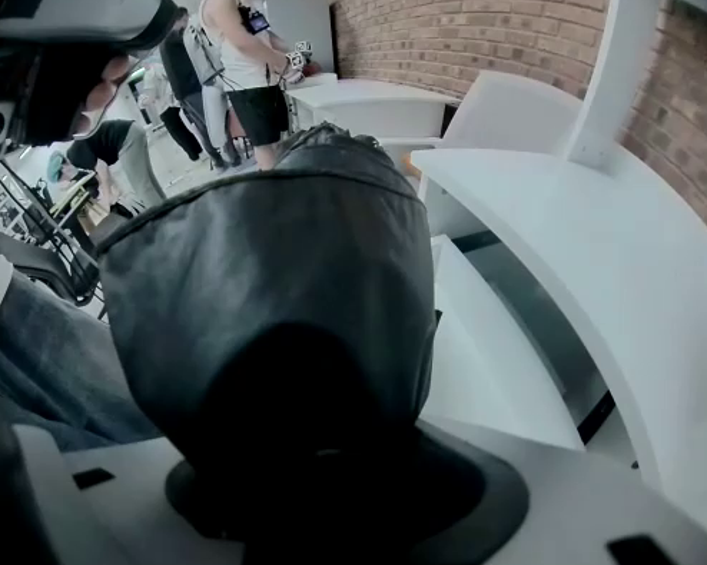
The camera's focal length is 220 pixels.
Estimate, in the real 3D scene, the distance from pixel (480,364) to pixel (236,168). Tell me briefly.
Answer: 2.776m
depth of pixel (178,251)
Tell me briefly.
Answer: Somewhere near 0.056m.
how far apart pixel (491,200) and pixel (438,259)
Tell me briefly.
Answer: 0.168m
Which one's further back, pixel (491,200) or pixel (236,168)? Tell me briefly.
Answer: That would be pixel (236,168).
distance from pixel (527,404) to pixel (185,168)? Tell me briefly.
Answer: 3.880m
Pixel (185,168) nearer to the lens than pixel (438,259)? (Y/N)
Answer: N.
What's the range from the camera to pixel (527,404)? Tell me briefly.
Answer: Looks like 0.197m.
Where along the depth axis is pixel (480,364), counting from the camera? Tell me briefly.
Answer: Its depth is about 0.268m.
